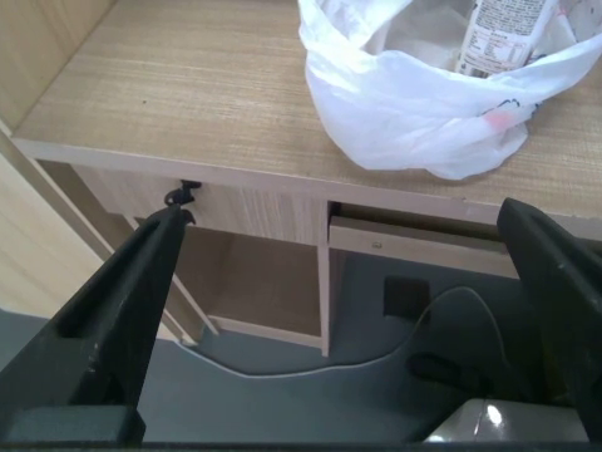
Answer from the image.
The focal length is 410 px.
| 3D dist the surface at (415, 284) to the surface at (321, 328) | 0.328 m |
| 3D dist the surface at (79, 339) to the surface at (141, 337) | 0.016 m |
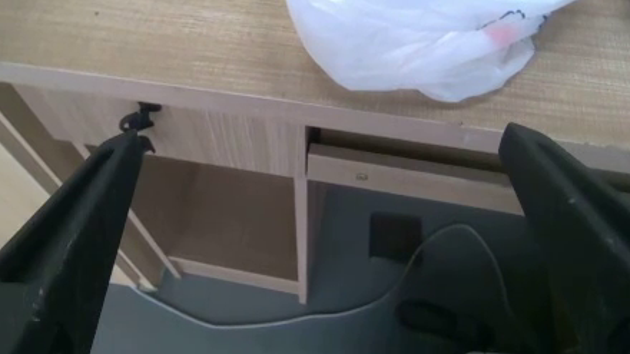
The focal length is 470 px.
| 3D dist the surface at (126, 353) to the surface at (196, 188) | 0.323 m |
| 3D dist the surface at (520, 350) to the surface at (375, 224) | 0.333 m |
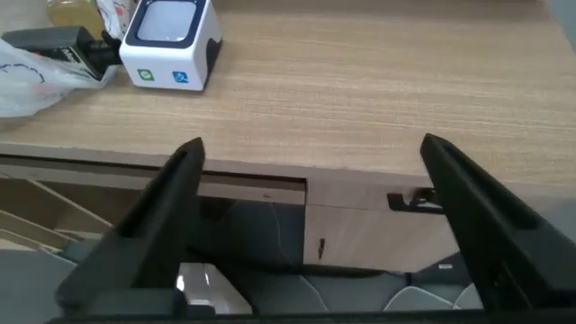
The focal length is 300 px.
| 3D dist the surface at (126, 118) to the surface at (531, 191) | 0.436 m |
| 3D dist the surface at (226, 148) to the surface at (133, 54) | 0.136 m |
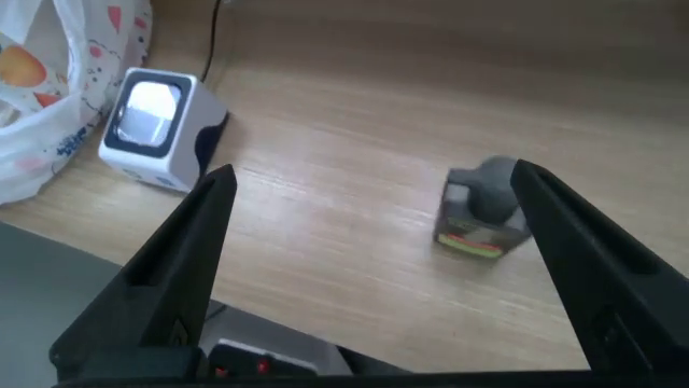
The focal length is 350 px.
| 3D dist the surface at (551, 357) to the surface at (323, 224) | 0.229 m |
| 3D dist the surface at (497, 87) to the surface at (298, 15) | 0.270 m |
